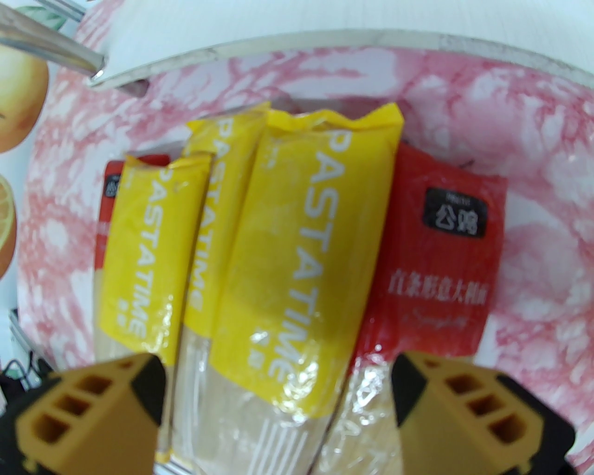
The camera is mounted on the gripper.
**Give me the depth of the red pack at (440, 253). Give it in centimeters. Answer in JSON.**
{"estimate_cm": 13.5}

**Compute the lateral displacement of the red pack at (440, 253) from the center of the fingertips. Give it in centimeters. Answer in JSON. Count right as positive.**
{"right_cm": 7.6}

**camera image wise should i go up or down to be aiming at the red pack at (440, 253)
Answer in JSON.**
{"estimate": "up"}

